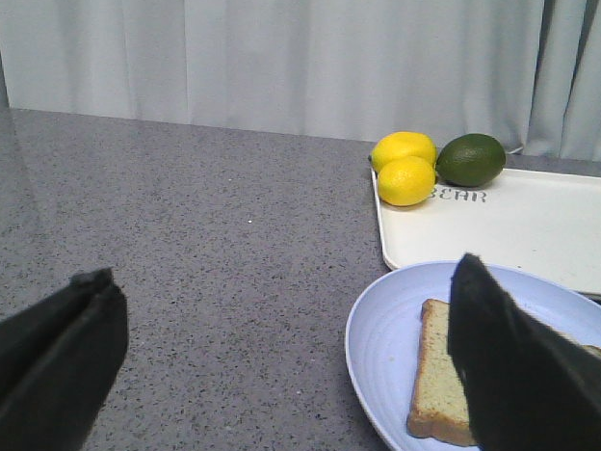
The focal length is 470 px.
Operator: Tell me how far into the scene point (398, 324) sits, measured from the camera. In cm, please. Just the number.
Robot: 37.8
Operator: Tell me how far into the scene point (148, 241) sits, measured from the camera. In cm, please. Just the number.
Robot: 46.6
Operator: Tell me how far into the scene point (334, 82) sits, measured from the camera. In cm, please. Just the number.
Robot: 71.0
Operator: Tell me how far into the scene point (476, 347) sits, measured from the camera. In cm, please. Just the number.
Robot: 9.3
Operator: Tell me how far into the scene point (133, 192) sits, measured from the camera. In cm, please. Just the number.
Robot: 55.0
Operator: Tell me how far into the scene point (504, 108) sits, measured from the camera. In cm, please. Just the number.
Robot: 71.1
